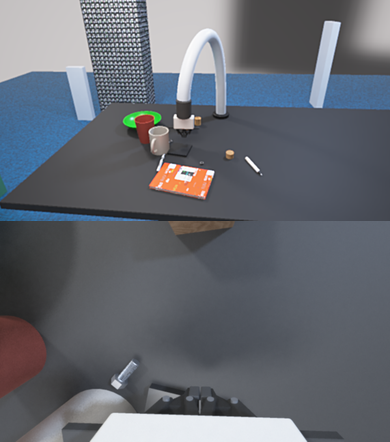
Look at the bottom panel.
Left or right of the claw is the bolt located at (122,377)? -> left
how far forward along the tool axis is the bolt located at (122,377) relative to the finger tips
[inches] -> 0.9
